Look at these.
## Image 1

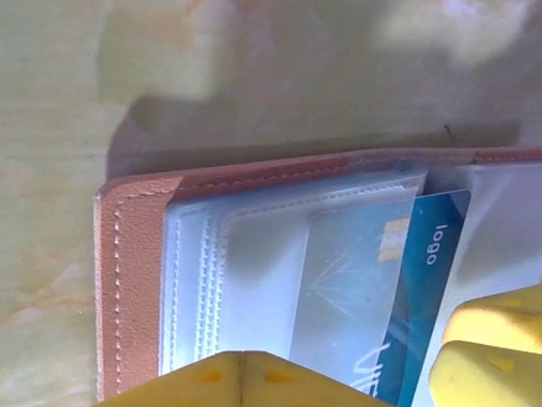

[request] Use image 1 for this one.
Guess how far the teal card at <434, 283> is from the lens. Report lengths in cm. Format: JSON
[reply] {"answer_cm": 13.8}
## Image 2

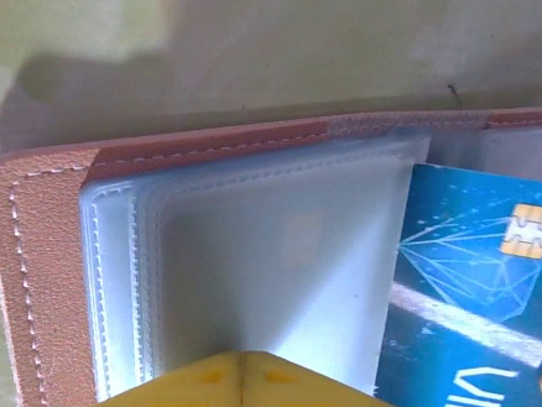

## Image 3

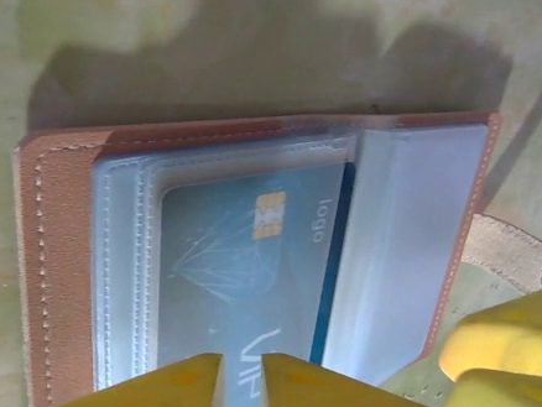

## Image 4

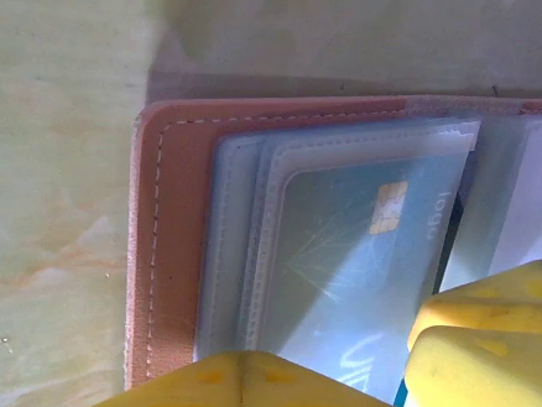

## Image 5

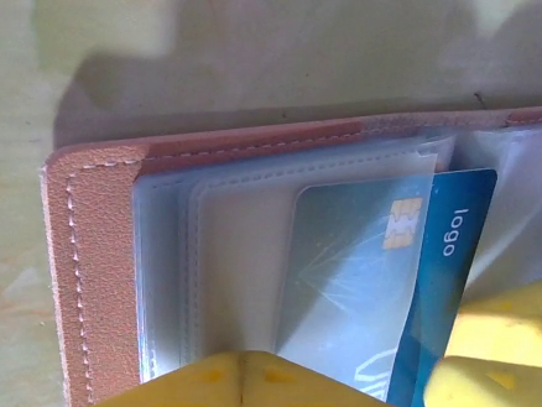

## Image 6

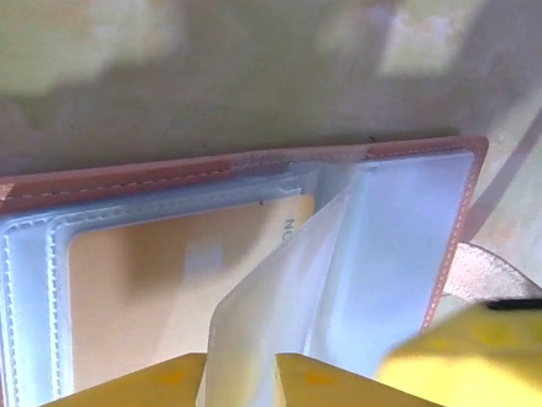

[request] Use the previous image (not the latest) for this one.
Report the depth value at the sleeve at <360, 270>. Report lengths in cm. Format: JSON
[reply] {"answer_cm": 10.2}
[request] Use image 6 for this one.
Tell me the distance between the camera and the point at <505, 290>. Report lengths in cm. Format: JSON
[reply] {"answer_cm": 17.5}
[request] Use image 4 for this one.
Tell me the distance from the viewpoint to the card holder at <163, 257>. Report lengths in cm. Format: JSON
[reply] {"answer_cm": 7.9}
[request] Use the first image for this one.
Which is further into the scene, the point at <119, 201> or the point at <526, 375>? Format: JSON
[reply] {"answer": "point at <526, 375>"}
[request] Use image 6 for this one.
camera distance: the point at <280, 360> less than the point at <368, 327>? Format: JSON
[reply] {"answer": true}
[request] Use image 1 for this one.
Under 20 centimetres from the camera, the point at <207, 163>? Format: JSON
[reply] {"answer": true}
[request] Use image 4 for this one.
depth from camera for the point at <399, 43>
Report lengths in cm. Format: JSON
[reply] {"answer_cm": 10.0}
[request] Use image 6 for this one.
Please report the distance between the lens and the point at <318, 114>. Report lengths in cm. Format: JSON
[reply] {"answer_cm": 11.7}
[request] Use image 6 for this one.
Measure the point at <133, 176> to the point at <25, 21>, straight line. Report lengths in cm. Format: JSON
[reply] {"answer_cm": 3.1}
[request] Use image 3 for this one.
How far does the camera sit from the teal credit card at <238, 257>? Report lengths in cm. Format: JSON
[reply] {"answer_cm": 10.8}
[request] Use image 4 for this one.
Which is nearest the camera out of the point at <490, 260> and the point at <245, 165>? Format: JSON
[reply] {"answer": "point at <245, 165>"}
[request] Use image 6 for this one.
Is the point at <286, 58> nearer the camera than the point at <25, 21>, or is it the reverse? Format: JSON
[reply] {"answer": "point at <25, 21>"}
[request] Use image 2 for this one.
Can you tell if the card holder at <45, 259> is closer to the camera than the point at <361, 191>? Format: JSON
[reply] {"answer": true}
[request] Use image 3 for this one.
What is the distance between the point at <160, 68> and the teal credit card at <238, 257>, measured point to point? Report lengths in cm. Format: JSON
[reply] {"answer_cm": 4.3}
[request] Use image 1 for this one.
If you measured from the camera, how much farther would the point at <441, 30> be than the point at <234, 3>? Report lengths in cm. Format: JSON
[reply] {"answer_cm": 3.3}
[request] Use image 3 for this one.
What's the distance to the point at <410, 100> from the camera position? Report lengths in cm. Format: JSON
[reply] {"answer_cm": 15.0}
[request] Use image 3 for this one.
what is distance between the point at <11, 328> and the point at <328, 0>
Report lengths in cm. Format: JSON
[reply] {"answer_cm": 10.0}
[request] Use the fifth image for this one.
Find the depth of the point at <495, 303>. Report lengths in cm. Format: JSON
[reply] {"answer_cm": 13.2}
